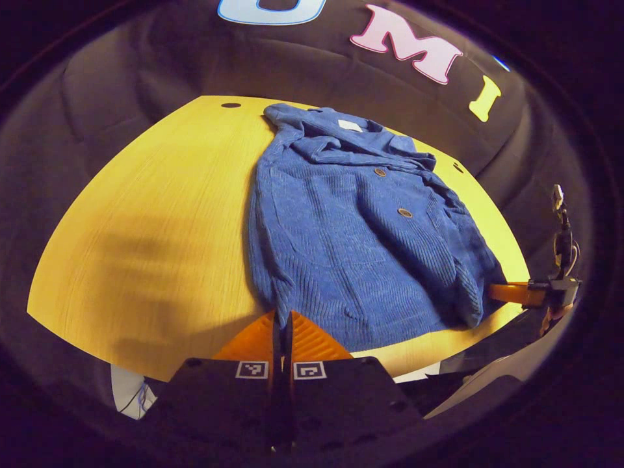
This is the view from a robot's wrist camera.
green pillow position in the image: Green pillow not found
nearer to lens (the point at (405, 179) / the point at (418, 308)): point at (418, 308)
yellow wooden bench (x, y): (151, 234)
